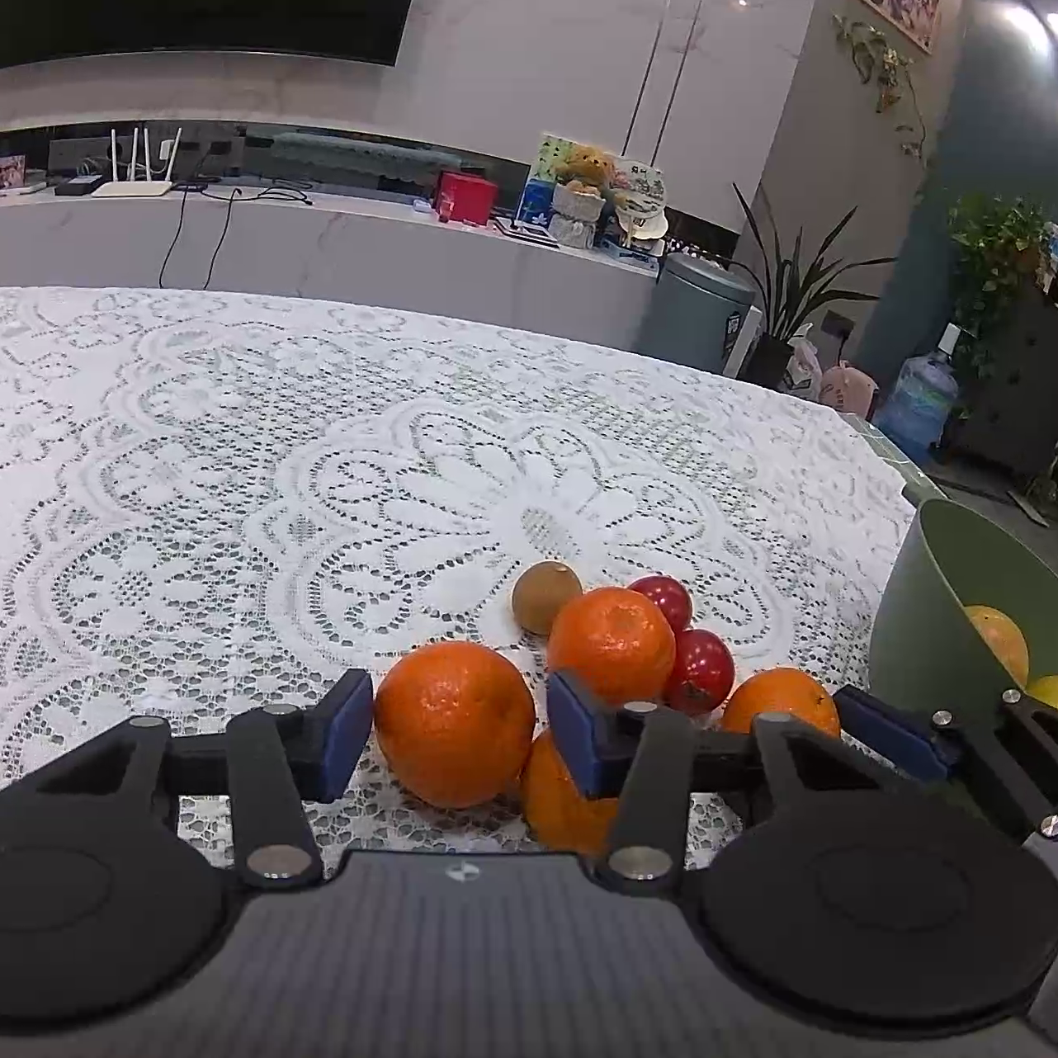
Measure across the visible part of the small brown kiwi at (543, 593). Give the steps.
True span ≈ 2.8 cm
Endpoints: (519, 624), (565, 565)
Span in pixels = sqrt((565 - 519)^2 + (624 - 565)^2) = 75 px
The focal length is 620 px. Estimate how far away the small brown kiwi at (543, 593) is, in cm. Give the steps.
Depth = focal length * true span / span in pixels = 620 * 2.8 / 75 = 23.1 cm
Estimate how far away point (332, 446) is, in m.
0.301
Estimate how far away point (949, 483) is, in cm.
192.4
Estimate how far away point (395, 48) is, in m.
1.160
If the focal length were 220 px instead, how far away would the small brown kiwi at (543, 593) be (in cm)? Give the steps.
Depth = focal length * true span / span in pixels = 220 * 2.8 / 75 = 8.2 cm
